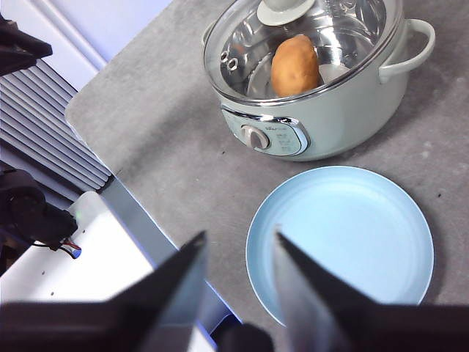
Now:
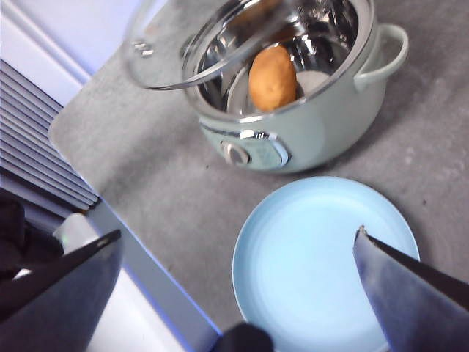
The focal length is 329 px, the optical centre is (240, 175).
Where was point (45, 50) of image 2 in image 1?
[62, 33]
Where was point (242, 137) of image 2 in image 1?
[263, 121]
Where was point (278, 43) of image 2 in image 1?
[303, 34]
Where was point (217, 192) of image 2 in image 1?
[232, 177]
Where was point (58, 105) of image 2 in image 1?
[71, 88]
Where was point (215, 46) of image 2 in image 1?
[241, 31]
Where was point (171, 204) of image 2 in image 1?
[186, 186]
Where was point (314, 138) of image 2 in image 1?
[334, 126]
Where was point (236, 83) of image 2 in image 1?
[257, 70]
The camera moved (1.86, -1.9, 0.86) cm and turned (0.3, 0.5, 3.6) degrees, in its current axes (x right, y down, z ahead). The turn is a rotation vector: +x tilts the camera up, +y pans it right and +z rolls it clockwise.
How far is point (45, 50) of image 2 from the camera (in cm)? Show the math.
Same point in image 1: (62, 33)
Lens distortion: small
Without the rotation = (62, 33) rotated by (-0.3, -0.5, -3.6) degrees = (50, 46)
Disparity in x = 50 - 45 = 5 px, too small to triangulate
Depth: about 128.6 cm
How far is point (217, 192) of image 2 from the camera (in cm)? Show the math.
Same point in image 1: (232, 177)
Lens distortion: small
Without the rotation = (232, 177) rotated by (-0.3, -0.5, -3.6) degrees = (229, 179)
Disparity in y = 179 - 192 = -13 px
Pixels from centre = 179 - 175 = 4 px
Depth = (focal length * move down - pixels from centre * move ahead) / disparity = (329 * (-1.9) - 4 * 0.86) / (-13) = (-625.1 - 3.44) / (-13) = -628.54 / (-13) = 48.3 cm
